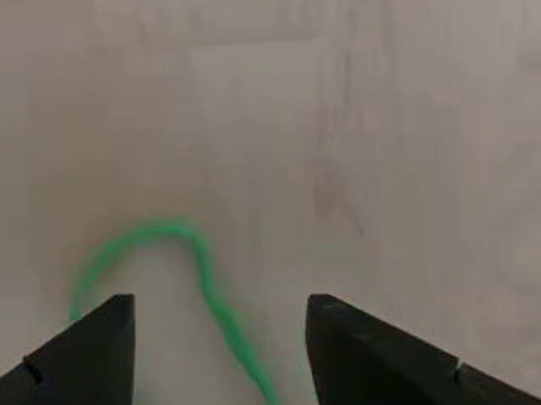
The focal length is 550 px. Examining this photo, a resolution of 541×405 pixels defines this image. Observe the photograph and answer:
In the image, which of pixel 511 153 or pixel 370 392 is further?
pixel 511 153

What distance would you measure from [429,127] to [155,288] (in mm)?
71

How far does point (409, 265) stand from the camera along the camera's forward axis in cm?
14.0

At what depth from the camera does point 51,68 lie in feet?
0.334

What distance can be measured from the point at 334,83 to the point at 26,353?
9.0 cm

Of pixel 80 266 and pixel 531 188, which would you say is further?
pixel 531 188

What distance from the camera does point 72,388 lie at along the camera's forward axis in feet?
0.206

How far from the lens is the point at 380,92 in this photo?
126mm

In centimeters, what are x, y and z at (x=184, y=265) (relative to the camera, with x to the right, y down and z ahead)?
(-2.0, 1.4, 12.2)

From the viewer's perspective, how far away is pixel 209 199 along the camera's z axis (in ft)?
0.392

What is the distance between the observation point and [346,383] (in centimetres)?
9.0

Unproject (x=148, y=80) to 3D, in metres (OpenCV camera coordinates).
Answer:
(-0.025, -0.024, 0.109)

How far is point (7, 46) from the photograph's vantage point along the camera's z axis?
98mm

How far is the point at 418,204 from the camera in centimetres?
13.6

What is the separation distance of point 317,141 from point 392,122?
0.017 metres

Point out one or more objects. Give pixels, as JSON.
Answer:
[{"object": "green band", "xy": [189, 344]}]
